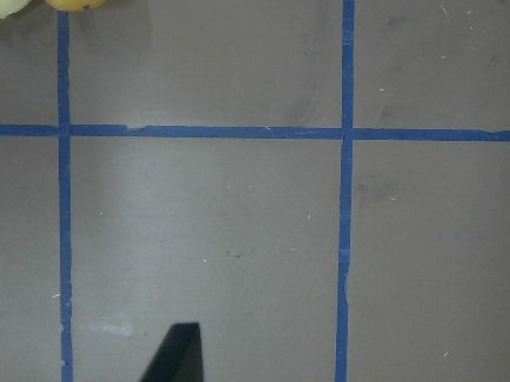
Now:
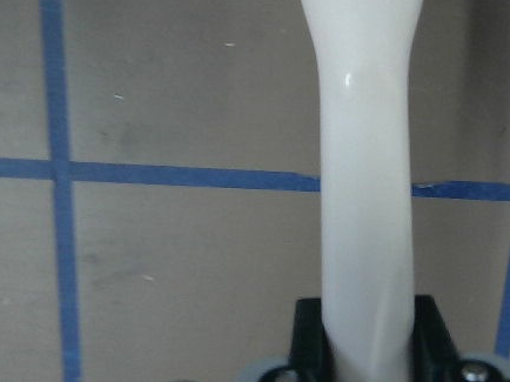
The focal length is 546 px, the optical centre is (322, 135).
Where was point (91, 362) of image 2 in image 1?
[357, 256]
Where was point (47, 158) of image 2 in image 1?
[340, 126]
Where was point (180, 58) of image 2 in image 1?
[415, 66]
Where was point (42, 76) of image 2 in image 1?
[341, 80]
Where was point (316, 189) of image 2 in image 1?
[495, 140]
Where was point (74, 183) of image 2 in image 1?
[354, 141]
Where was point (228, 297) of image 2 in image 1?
[441, 211]
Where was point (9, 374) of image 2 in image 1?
[308, 265]
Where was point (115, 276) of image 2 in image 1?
[375, 198]
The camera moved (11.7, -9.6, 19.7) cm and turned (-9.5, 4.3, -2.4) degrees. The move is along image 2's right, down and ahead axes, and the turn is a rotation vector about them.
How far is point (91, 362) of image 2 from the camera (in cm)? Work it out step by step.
In image 1: (357, 256)
Lens distortion: small
Corrected for the turn = (357, 256) rotated by (9.5, -4.3, 2.4) degrees = (312, 164)
Parallax in x = 312 - 91 = 221 px
Pixels from centre = 312 - 322 = -10 px
Depth = (focal length * move right - pixels from centre * move ahead) / parallax = (546 * 11.7 - (-10) * 19.7) / 221 = (6388.2 - (-197)) / 221 = 6585.2 / 221 = 29.8 cm
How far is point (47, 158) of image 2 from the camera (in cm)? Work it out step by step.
In image 1: (340, 126)
Lens distortion: small
Corrected for the turn = (340, 126) rotated by (9.5, -4.3, 2.4) degrees = (301, 34)
Parallax in x = 301 - 47 = 254 px
Pixels from centre = 301 - 322 = -21 px
Depth = (focal length * move right - pixels from centre * move ahead) / parallax = (546 * 11.7 - (-21) * 19.7) / 254 = (6388.2 - (-413.7)) / 254 = 6801.9 / 254 = 26.8 cm
